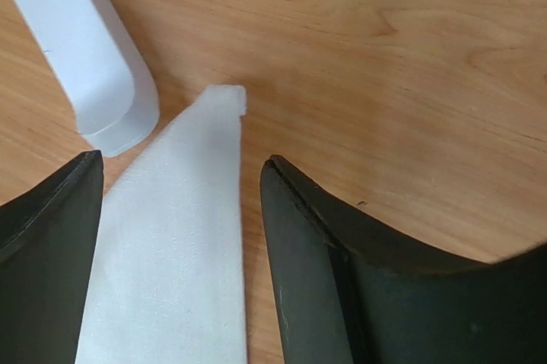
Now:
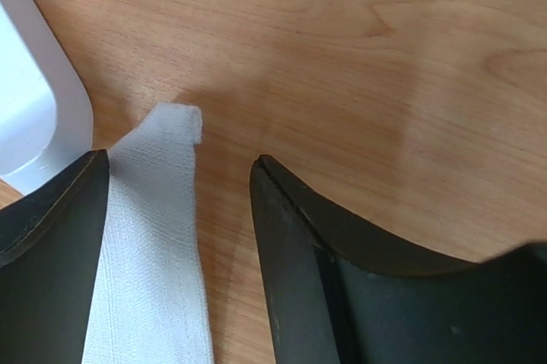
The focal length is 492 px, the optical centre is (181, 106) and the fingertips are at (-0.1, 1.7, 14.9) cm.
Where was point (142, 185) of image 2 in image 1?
[193, 154]
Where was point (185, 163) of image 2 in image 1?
[232, 132]
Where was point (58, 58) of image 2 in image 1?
[131, 47]
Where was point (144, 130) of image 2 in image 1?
[198, 106]
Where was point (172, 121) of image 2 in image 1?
[221, 98]
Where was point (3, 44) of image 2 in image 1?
[89, 33]
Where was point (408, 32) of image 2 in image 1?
[408, 32]
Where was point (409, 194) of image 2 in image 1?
[408, 161]
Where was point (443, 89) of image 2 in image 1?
[435, 77]
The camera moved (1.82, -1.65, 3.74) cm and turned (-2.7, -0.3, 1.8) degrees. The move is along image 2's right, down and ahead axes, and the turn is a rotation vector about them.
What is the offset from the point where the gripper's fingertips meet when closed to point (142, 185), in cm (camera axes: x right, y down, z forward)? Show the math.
Match in image 1: (193, 154)
Lens distortion: small
Without the rotation = (193, 154) rotated by (2.7, 0.3, -1.8) degrees = (197, 130)
Parallax in x = 197 − 142 = 55 px
Pixels from centre = 197 − 181 = 16 px
Depth = (focal length × move right − pixels from centre × move ahead) ÷ parallax = (492 × 1.82 − 16 × 3.74) ÷ 55 = (895.44 − 59.84) ÷ 55 = 835.6 ÷ 55 = 15.2 cm
Right of the camera = (x − centre x) × depth ÷ focal length = (142 − 181) × 15.2 ÷ 492 = -1.2 cm
Down from the camera = (y − centre y) × depth ÷ focal length = (185 − 106) × 15.2 ÷ 492 = 2.4 cm
From the fingertips = (right, down, depth) − fingertips = (-1.2, 2.4, 15.2) − (-0.1, 1.7, 14.9) = (-1.1, 0.7, 0.3) cm
Would the fingertips close on that exact spot? yes
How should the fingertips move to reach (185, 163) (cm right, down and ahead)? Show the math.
Match in image 1: (232, 132)
Lens distortion: small
Without the rotation = (232, 132) rotated by (2.7, 0.3, -1.8) degrees = (235, 107)
Parallax in y = 107 − 163 = -56 px
Pixels from centre = 107 − 106 = 1 px
Depth = (focal length × move down − pixels from centre × move ahead) ÷ parallax = (492 × (-1.65) − 1 × 3.74) ÷ (-56) = (-811.8 − 3.74) ÷ (-56) = -815.54 ÷ (-56) = 14.6 cm
Right of the camera = (x − centre x) × depth ÷ focal length = (185 − 181) × 14.6 ÷ 492 = 0.1 cm
Down from the camera = (y − centre y) × depth ÷ focal length = (163 − 106) × 14.6 ÷ 492 = 1.7 cm
From the fingertips = (right, down, depth) − fingertips = (0.1, 1.7, 14.6) − (-0.1, 1.7, 14.9) = (0.2, 0.0, -0.3) cm
Would the fingertips close on that exact spot? yes
